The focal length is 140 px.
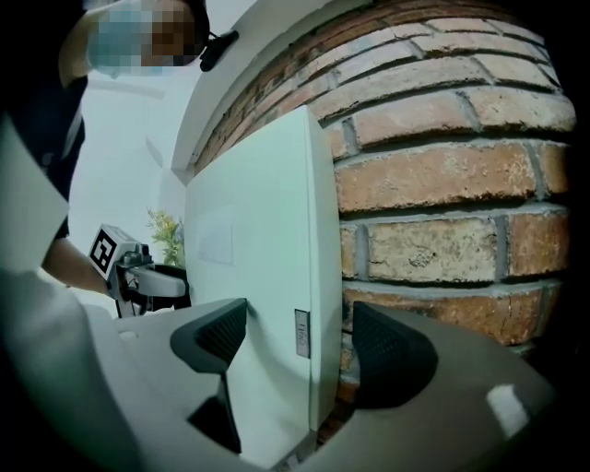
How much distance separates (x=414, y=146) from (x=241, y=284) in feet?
0.576

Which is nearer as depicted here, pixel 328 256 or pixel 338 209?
pixel 328 256

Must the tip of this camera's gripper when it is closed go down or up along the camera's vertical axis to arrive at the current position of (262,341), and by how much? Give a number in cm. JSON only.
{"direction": "down", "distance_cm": 2.7}

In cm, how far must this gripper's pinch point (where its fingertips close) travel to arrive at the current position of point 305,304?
4.1

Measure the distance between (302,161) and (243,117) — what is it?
0.357 metres

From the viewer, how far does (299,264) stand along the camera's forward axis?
73 mm

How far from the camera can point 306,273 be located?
7.1cm

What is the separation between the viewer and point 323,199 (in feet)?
0.272

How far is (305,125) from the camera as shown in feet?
0.246

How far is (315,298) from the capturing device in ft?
0.227

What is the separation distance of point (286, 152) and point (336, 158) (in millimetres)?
73

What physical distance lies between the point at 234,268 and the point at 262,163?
8.0cm

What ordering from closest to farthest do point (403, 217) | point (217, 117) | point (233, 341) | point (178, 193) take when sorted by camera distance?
point (233, 341) < point (403, 217) < point (217, 117) < point (178, 193)

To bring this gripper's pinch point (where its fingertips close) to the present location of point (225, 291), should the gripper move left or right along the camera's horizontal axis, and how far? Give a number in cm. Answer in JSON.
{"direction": "left", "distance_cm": 5.4}

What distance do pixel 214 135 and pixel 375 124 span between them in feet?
2.036

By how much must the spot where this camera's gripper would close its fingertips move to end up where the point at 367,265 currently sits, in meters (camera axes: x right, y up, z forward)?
(0.067, 0.026, 0.005)

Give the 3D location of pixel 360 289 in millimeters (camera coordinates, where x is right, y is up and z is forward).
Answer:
(57, -50, 113)

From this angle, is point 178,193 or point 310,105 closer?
point 310,105

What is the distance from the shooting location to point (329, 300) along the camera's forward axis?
80 millimetres

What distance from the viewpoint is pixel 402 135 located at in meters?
0.087

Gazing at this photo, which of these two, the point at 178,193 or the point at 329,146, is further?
the point at 178,193

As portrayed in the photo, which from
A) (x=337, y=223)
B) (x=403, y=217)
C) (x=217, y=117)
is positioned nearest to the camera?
(x=403, y=217)

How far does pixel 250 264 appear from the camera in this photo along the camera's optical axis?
0.092 m

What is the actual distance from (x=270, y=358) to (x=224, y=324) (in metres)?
0.054

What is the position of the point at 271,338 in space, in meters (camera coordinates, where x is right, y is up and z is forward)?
(-0.018, -0.072, 0.082)

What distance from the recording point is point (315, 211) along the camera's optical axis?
0.072 m

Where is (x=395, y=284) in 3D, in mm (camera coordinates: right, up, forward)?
(79, -40, 95)
